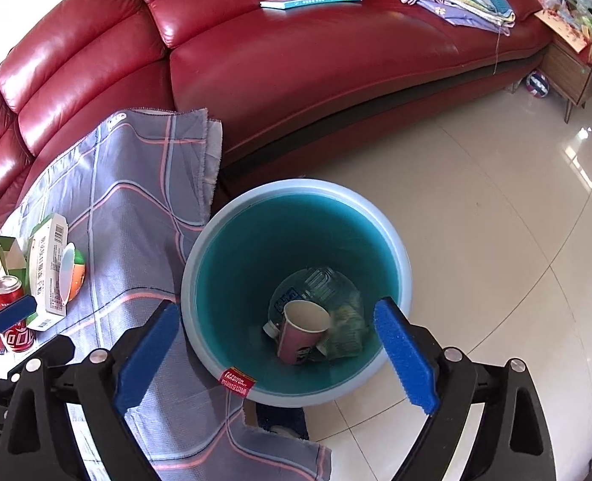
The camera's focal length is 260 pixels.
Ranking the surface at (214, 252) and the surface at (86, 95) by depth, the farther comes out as the surface at (86, 95).
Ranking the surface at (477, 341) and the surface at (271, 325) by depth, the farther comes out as the surface at (477, 341).
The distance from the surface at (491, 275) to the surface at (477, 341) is 19.2 centimetres.
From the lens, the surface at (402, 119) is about 63.2 centimetres away.
